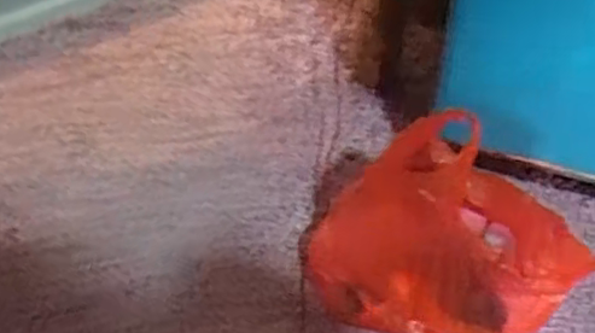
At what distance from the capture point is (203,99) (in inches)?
64.53

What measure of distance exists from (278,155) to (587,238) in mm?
612

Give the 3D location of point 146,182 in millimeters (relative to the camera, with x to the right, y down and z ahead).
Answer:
(-295, 32, 1503)

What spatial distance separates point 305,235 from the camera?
4.743ft

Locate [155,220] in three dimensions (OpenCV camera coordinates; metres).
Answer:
(-0.267, 0.101, 1.442)

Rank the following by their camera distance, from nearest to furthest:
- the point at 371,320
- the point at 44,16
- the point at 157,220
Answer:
the point at 371,320 → the point at 157,220 → the point at 44,16

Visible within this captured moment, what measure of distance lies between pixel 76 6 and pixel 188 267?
0.776 m

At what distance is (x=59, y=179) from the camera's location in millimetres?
1509

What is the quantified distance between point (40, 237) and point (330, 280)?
0.543 metres

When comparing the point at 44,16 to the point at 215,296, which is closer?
the point at 215,296

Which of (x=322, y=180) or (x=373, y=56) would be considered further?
(x=373, y=56)

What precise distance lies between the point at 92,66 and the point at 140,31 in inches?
6.12

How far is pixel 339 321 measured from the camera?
1.315 metres

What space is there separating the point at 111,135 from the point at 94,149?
45 mm

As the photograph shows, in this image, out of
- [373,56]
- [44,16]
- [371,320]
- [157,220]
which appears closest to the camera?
[371,320]

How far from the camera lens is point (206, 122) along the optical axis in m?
1.585

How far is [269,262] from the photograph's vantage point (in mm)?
1409

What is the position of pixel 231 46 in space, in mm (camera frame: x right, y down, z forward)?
(-151, -273, 1750)

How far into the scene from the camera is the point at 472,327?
1.248 metres

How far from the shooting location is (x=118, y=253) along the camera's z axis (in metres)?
1.400

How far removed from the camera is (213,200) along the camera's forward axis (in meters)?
1.454

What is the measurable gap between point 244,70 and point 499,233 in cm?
71.6

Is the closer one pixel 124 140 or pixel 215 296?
pixel 215 296
